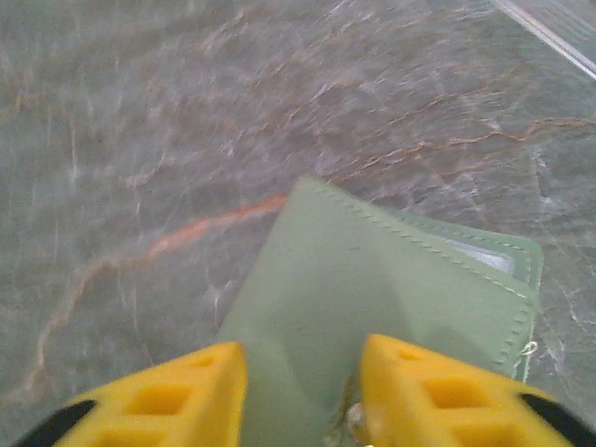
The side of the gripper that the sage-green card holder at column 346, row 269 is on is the right.
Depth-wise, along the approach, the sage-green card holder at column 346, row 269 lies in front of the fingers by 2 centimetres.
